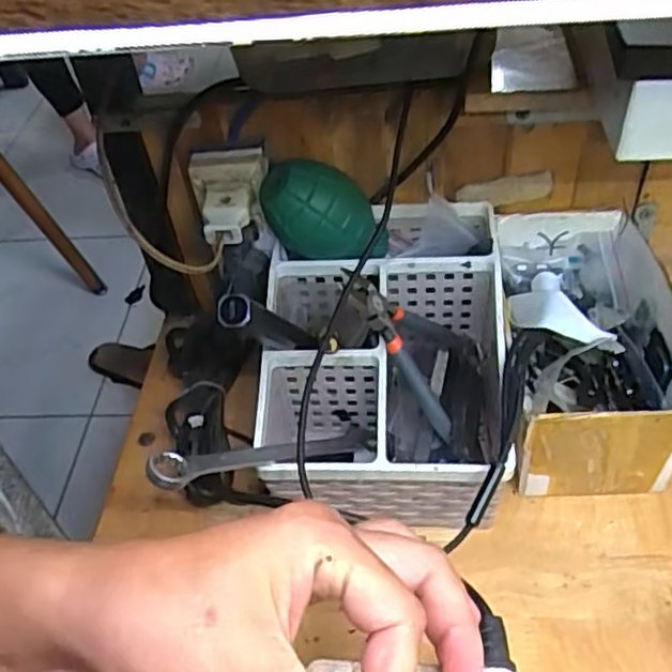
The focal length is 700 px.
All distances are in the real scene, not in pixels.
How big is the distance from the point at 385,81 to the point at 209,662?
0.318 m

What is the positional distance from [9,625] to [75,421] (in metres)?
1.311

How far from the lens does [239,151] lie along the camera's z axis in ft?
1.498

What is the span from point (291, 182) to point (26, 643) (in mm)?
290

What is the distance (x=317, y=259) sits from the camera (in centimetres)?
46.1

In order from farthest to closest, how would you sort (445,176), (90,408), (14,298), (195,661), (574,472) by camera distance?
(14,298) → (90,408) → (445,176) → (574,472) → (195,661)

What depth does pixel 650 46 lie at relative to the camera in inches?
11.47

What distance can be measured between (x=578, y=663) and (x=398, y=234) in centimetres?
29.3

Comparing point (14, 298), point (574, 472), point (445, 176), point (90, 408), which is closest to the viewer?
point (574, 472)

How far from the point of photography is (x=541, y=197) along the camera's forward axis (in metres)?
0.481

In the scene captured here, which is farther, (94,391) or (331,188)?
(94,391)

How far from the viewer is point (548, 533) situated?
0.437 metres

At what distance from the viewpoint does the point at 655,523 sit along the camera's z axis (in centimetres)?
43.2

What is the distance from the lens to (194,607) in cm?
22.3

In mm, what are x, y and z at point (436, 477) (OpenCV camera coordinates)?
(56, 79, 394)

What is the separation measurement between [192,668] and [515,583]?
0.257 m

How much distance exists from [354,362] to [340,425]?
0.226 ft

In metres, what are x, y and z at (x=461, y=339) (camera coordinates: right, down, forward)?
(0.091, 0.003, 0.507)

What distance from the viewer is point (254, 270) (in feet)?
1.609

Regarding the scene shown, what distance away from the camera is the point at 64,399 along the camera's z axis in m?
1.502

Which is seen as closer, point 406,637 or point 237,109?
point 406,637

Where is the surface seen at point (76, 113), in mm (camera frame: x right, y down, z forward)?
(-701, -600, 1900)
